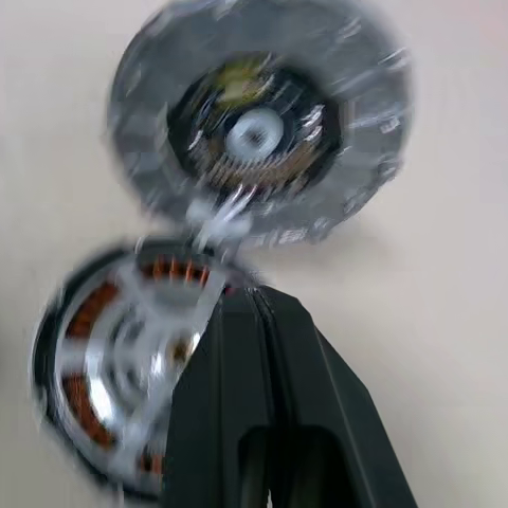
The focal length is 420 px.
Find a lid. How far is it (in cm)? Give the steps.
Position in the image: (258, 115)
Edges: (108, 122), (409, 122)
Apparent span = 409 − 108 = 301 px
Physical span ≈ 9.2 cm
Depth = focal length × physical span / apparent span = 420 × 9.2 / 301 = 12.8 cm
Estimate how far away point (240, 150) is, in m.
0.140
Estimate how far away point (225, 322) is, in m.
0.075
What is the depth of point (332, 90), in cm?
12.4
